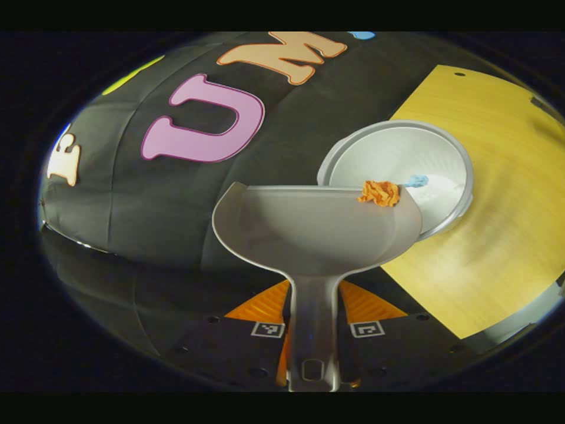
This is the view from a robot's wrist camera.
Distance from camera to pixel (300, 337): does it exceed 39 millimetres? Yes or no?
yes

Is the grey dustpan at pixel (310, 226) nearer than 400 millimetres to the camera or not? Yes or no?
yes

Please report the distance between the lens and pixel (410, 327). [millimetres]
53 millimetres

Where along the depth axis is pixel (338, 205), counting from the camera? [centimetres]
16 centimetres

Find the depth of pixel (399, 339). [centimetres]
5 centimetres

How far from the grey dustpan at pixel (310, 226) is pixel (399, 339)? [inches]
5 inches

